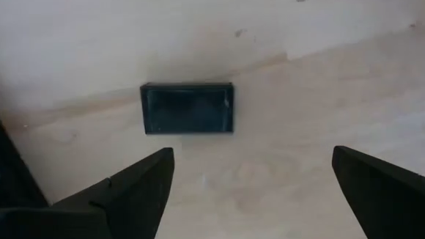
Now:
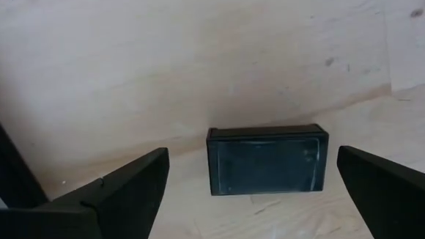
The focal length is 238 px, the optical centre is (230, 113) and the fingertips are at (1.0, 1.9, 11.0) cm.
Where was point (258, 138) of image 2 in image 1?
[182, 88]
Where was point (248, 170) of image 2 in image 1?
[173, 113]
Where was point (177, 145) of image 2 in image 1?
[117, 97]
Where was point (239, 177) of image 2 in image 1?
[167, 119]
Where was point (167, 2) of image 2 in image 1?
out of view
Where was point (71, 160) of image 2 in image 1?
[32, 107]
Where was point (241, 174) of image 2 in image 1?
[168, 117]
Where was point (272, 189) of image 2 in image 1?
[193, 129]
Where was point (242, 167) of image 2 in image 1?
[168, 111]
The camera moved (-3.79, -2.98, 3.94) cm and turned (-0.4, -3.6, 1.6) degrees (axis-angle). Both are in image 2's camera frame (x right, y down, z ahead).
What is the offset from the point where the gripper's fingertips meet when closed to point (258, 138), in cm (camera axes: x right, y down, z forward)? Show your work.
Same point in image 1: (182, 88)
Lens distortion: small
With the camera's turn undone = (182, 88) rotated by (0.4, 3.6, -1.6) degrees = (197, 88)
Disparity in x = 197 - 258 = -61 px
Pixels from centre = 197 - 230 = -33 px
Depth = (focal length × move right - pixels from centre × move ahead) / disparity = (238 × (-3.79) - (-33) × 3.94) / (-61) = (-902.02 - (-130.02)) / (-61) = -772 / (-61) = 12.7 cm
Right of the camera = (x - centre x) × depth / focal length = (258 - 230) × 12.7 / 238 = 1.5 cm
Down from the camera = (y - centre y) × depth / focal length = (138 - 113) × 12.7 / 238 = 1.3 cm
From the fingertips = (right, down, depth) - fingertips = (1.5, 1.3, 12.7) - (1.0, 1.9, 11.0) = (0.5, -0.6, 1.7) cm
Between the fingers? no
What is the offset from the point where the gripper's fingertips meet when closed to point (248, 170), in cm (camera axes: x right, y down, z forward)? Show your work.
Same point in image 1: (173, 113)
Lens distortion: small
With the camera's turn undone = (173, 113) rotated by (0.4, 3.6, -1.6) degrees = (189, 113)
Disparity in x = 189 - 248 = -59 px
Pixels from centre = 189 - 230 = -41 px
Depth = (focal length × move right - pixels from centre × move ahead) / disparity = (238 × (-3.79) - (-41) × 3.94) / (-59) = (-902.02 - (-161.54)) / (-59) = -740.48 / (-59) = 12.6 cm
Right of the camera = (x - centre x) × depth / focal length = (248 - 230) × 12.6 / 238 = 1.0 cm
Down from the camera = (y - centre y) × depth / focal length = (170 - 113) × 12.6 / 238 = 3.0 cm
From the fingertips = (right, down, depth) - fingertips = (1.0, 3.0, 12.6) - (1.0, 1.9, 11.0) = (0.0, 1.1, 1.6) cm
Between the fingers? maybe
